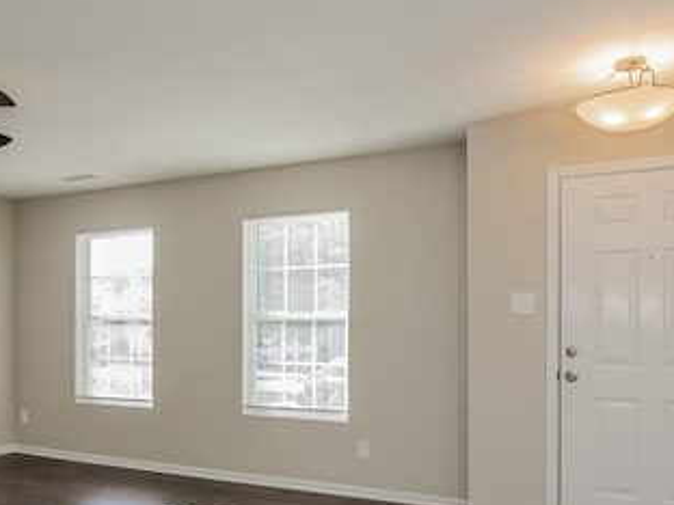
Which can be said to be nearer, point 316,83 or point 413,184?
point 316,83

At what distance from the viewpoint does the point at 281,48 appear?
305 cm

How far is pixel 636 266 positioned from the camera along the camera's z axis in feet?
12.4

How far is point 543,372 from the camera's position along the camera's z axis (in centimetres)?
389

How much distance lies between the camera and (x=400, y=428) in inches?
184

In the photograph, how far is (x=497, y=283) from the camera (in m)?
4.05

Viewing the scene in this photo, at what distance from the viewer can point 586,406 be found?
3.80 meters

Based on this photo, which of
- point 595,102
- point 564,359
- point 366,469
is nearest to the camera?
point 595,102

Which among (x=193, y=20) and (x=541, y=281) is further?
(x=541, y=281)

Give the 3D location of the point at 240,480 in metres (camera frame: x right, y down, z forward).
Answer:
(-0.77, 1.81, 5.13)

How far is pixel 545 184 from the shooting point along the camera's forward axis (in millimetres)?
3981

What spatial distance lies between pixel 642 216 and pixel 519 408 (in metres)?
1.27

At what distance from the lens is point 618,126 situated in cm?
334

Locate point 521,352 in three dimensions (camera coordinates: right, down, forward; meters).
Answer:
(1.08, 0.60, 3.95)

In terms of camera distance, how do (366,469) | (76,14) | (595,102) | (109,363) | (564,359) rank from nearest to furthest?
(76,14) → (595,102) → (564,359) → (366,469) → (109,363)

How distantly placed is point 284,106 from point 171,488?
9.77 ft

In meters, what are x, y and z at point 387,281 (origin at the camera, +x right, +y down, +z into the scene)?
(0.35, 0.22, 4.81)

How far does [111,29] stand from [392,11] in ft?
3.80

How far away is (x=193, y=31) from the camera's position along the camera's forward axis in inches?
112

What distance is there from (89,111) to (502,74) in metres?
2.27

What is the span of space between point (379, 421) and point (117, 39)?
3.07 metres

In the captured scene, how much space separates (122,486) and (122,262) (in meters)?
2.06

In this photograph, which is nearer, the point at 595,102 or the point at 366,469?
the point at 595,102
